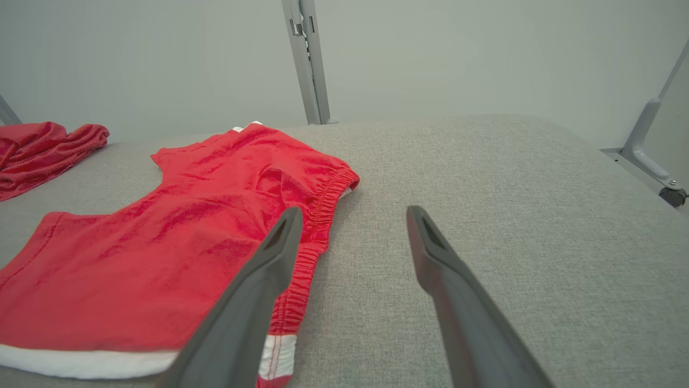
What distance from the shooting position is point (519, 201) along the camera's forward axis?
0.237m

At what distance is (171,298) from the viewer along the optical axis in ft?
0.603

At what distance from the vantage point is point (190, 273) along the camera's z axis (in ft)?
0.628

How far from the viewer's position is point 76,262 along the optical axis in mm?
224

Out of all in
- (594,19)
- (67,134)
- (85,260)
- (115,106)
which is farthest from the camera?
(115,106)

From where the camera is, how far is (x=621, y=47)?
23.85 inches

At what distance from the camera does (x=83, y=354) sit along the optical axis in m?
0.169

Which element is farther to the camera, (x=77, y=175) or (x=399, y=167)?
(x=77, y=175)

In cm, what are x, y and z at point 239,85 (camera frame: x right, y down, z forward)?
(-27.6, -28.7, 69.4)

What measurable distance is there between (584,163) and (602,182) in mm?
37

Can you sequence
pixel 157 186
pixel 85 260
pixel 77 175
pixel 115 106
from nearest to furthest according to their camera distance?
pixel 85 260 < pixel 157 186 < pixel 77 175 < pixel 115 106

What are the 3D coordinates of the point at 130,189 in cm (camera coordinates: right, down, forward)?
(-26.0, -0.4, 31.4)

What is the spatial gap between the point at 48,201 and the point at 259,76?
50.2 centimetres

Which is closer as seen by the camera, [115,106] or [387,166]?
[387,166]

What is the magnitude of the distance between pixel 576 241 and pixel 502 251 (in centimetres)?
6.1

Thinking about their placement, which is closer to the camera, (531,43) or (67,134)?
(67,134)

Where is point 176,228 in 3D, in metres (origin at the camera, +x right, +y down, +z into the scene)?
(-0.151, 0.031, 0.234)

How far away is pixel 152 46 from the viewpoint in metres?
0.640

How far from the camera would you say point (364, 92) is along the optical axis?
70.9 cm

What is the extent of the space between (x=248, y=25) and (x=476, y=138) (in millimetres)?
577

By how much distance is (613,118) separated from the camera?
0.718 m

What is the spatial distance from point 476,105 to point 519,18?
21.3 cm

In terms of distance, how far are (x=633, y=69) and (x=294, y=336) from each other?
3.288ft
